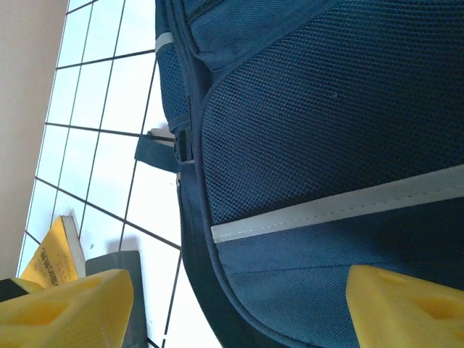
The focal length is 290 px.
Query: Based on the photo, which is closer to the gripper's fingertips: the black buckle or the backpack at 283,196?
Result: The backpack.
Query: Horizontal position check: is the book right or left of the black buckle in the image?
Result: Left.
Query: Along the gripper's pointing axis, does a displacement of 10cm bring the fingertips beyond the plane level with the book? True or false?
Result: False.
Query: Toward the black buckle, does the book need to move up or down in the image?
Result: Up.
